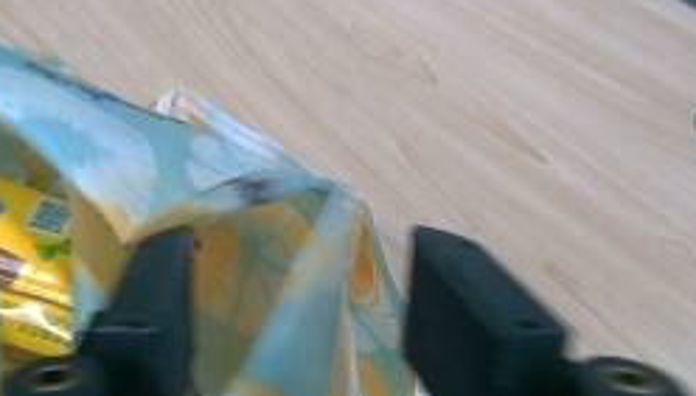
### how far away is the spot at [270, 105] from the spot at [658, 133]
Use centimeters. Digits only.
21.0

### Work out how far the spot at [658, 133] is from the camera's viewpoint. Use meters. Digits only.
0.361

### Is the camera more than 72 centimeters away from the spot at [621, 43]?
No.

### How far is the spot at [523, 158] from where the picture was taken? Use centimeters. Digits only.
33.1

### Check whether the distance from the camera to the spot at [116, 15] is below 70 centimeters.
Yes.

